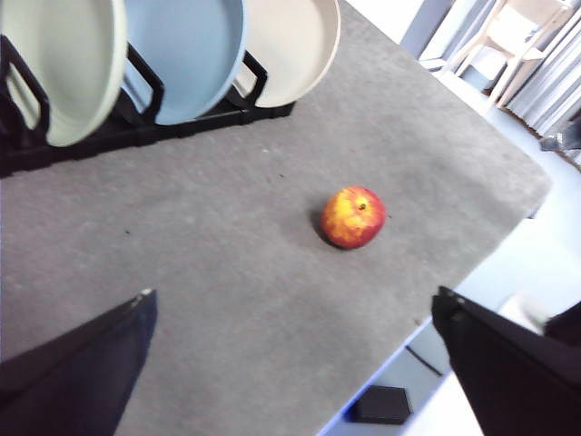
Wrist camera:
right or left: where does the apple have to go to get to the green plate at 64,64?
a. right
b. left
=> b.
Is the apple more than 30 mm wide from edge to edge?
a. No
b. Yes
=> b.
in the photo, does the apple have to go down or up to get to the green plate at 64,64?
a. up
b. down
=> a.
